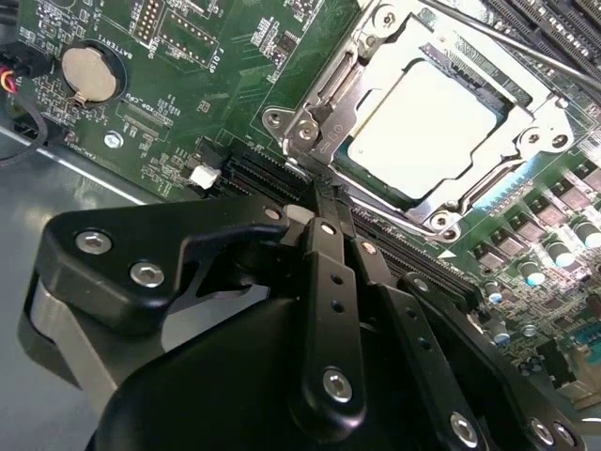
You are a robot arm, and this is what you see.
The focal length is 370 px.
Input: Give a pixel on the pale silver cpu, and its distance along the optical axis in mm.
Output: (x=423, y=127), 134 mm
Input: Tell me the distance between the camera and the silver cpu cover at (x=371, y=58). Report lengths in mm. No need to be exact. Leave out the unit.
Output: 125
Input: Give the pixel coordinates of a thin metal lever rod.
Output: (x=526, y=49)
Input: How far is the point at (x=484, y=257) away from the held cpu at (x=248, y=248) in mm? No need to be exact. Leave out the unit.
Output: Not visible
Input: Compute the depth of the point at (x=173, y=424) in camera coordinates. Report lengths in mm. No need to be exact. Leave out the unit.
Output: 52
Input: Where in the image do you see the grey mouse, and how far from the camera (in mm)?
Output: Can't see any grey mouse
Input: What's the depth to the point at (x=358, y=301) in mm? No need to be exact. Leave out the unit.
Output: 107
